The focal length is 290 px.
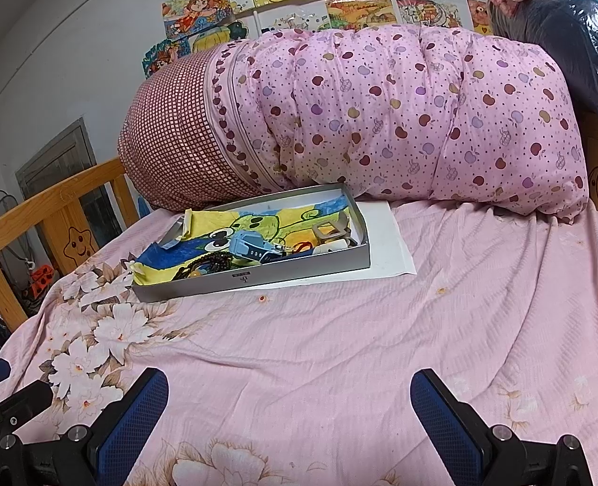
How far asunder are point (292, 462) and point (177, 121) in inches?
24.36

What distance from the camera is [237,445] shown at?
0.556 ft

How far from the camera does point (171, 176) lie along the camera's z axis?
61.1 centimetres

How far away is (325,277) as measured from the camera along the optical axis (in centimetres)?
36.5

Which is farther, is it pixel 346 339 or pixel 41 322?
pixel 41 322

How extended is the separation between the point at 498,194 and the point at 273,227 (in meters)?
0.395

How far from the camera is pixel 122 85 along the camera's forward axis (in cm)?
106.2

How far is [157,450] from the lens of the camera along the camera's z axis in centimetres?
16.9

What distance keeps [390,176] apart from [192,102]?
0.410m

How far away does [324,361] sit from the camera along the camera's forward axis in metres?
0.238

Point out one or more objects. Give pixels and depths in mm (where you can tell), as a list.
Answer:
- blue watch (249,246): 392 mm
- white paper sheet (389,252): 388 mm
- shallow grey box (256,280): 371 mm
- dark bead bracelet (209,261)

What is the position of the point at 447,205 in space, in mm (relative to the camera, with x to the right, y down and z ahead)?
(269, -77, 480)

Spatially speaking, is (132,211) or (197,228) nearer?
(197,228)

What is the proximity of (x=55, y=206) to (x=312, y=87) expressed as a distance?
562mm

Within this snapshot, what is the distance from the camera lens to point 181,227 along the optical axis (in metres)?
0.571

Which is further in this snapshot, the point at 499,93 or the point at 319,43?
the point at 319,43

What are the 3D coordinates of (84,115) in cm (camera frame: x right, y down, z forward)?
(-111.1, -73.8, 112.9)

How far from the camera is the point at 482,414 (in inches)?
6.04
